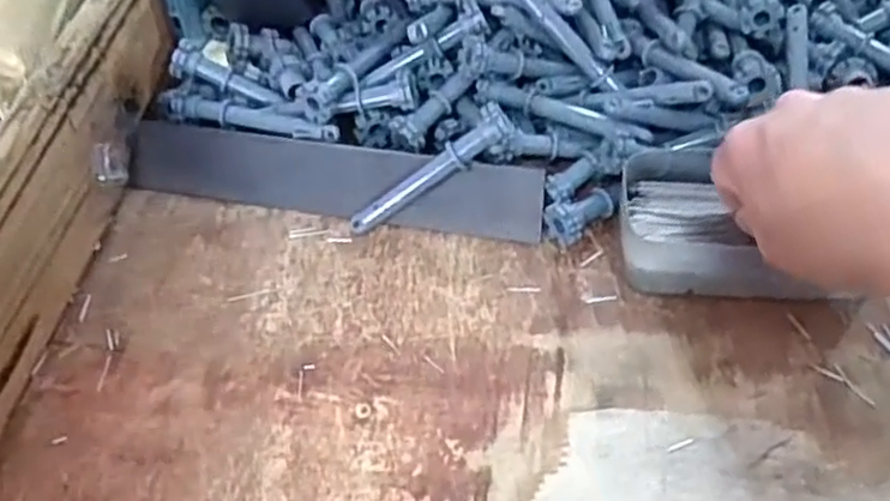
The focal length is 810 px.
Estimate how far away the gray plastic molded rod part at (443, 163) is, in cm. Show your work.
Edge pixels: (351, 233), (505, 114)
Real size ≈ 9.6 cm
Size in pixels = √((505 − 351)² + (233 − 114)²) = 195 px
Distance from the camera = focal length × real size / size in pixels = 810 × 9.6 / 195 = 39.9 cm
